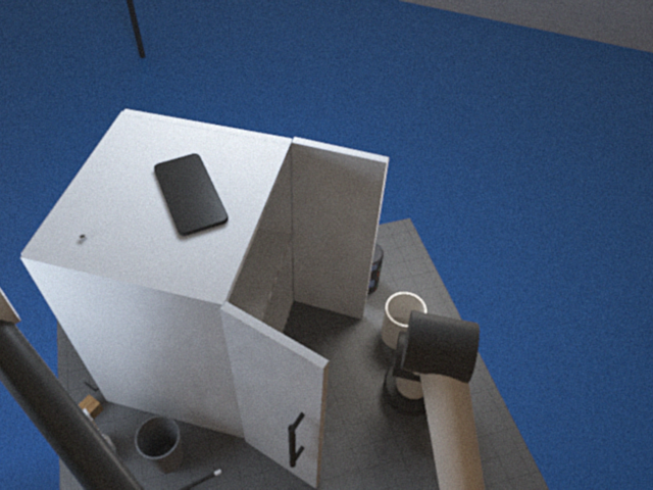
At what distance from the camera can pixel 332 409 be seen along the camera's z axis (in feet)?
3.945

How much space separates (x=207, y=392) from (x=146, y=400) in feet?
0.601

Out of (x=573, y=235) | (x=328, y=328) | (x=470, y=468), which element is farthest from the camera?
(x=573, y=235)

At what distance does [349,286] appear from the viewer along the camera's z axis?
1.254m

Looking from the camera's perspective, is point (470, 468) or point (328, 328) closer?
point (470, 468)

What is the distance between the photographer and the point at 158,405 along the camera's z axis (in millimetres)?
1141

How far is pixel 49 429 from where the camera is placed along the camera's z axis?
54.8 cm

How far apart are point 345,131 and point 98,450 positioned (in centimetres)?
241.3

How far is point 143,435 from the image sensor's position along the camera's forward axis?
1062mm

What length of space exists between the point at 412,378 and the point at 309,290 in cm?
31.9

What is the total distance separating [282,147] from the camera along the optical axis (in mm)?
979

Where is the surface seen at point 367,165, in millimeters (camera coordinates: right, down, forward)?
(67, -129, 981)

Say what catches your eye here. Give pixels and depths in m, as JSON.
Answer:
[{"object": "phone", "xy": [190, 194], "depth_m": 0.896}, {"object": "cup", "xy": [160, 443], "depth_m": 1.123}, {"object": "cube", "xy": [91, 406], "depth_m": 1.152}]

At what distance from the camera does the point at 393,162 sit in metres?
2.706

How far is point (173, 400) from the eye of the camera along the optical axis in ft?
3.605

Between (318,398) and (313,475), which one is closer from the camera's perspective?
(318,398)

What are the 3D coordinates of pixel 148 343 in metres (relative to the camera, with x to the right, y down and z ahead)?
(-0.283, 0.157, 0.934)

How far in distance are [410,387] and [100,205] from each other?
0.660 meters
